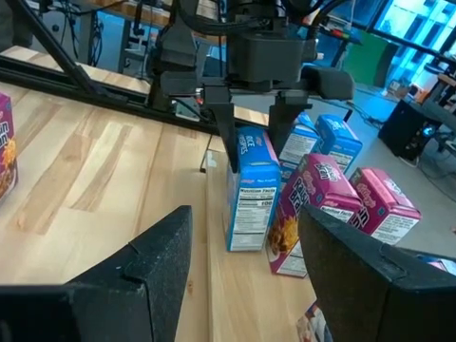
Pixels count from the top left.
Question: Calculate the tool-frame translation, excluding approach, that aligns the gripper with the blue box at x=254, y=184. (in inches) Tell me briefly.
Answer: You'd move 0.7 inches right and 2.4 inches down.

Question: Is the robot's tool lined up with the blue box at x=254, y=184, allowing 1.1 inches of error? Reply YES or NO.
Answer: NO

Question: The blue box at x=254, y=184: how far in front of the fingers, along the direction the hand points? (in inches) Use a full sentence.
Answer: To be level with the blue box at x=254, y=184, the gripper must still advance 6.7 inches.

